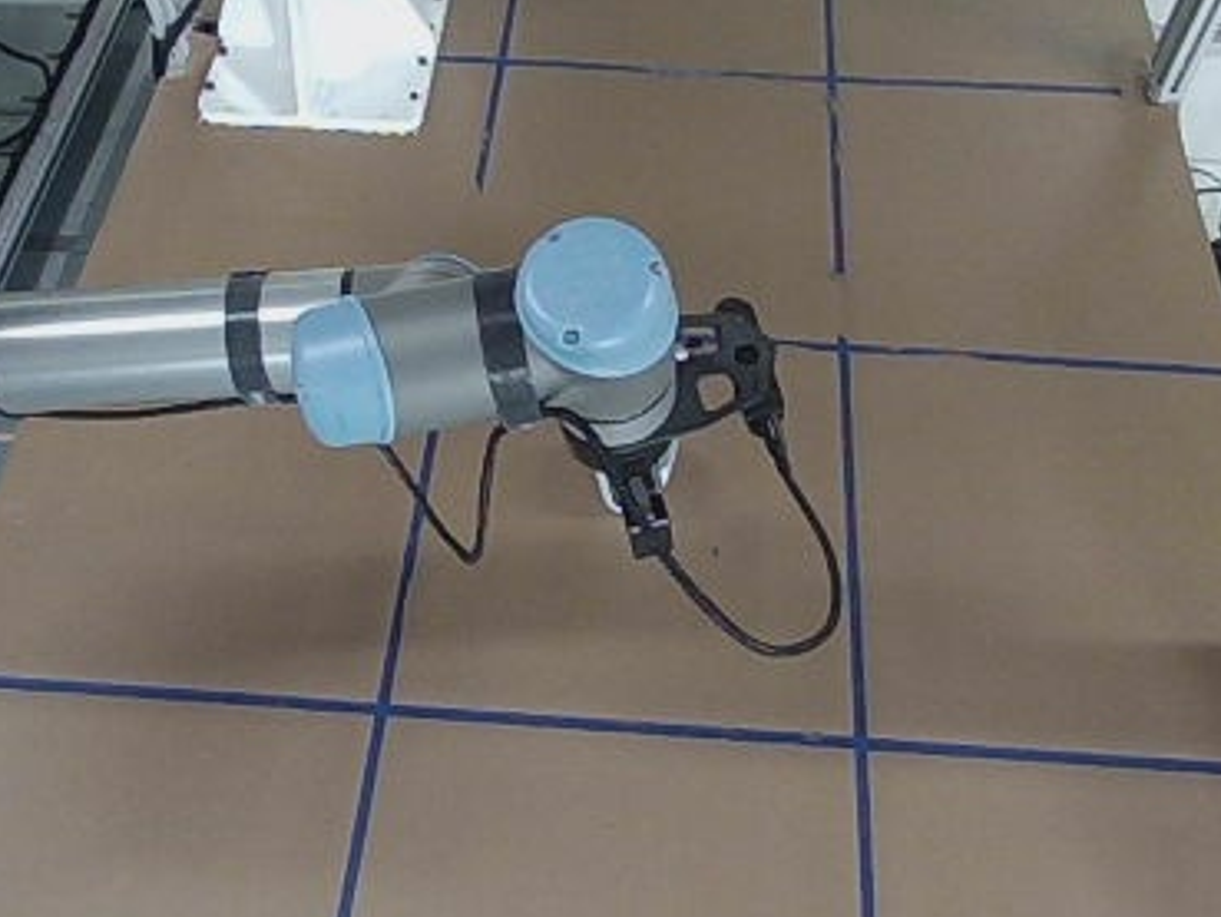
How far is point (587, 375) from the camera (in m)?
0.60
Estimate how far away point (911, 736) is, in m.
1.01
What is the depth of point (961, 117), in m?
1.43
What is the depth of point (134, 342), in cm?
71.8
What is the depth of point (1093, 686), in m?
1.03
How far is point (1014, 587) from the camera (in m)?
1.09
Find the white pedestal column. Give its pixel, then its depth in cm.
(312, 28), 137.0 cm
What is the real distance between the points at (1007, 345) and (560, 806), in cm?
63.9
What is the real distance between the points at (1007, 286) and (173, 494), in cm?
86.8
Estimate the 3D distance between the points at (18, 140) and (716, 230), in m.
1.74
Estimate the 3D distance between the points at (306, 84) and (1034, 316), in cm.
84.7
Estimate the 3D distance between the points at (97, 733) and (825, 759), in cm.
60.4
